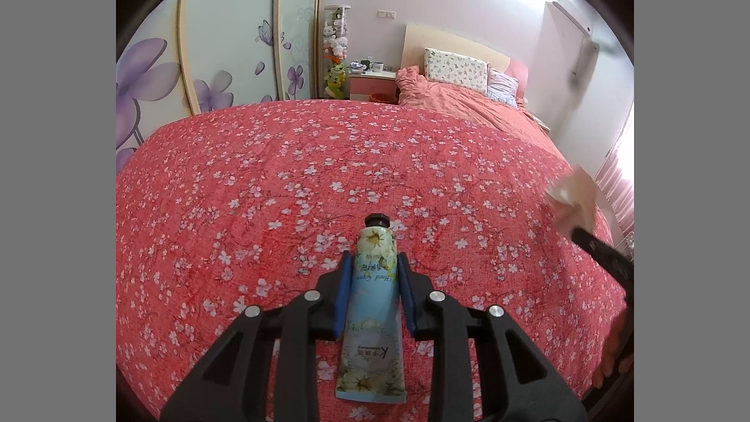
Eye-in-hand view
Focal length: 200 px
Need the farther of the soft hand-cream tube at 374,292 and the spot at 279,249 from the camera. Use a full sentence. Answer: Depth comparison of the soft hand-cream tube at 374,292 and the spot at 279,249: the farther is the spot at 279,249.
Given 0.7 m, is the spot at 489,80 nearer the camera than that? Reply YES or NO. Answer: NO
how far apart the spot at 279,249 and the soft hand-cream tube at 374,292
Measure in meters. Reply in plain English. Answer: Straight-line distance, the spot at 279,249 to the soft hand-cream tube at 374,292: 0.07 m.
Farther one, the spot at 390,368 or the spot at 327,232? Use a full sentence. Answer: Comparing how far the spot at 390,368 and the spot at 327,232 are from the camera, the farther is the spot at 327,232.
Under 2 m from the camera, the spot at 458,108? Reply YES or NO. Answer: YES
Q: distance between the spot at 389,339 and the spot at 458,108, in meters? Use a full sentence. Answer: Measured in 3D, the distance from the spot at 389,339 to the spot at 458,108 is 1.33 m.
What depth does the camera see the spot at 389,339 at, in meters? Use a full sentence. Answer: The estimated depth of the spot at 389,339 from the camera is 0.08 m.
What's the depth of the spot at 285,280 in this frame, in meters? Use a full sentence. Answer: The distance between the lens and the spot at 285,280 is 0.11 m.
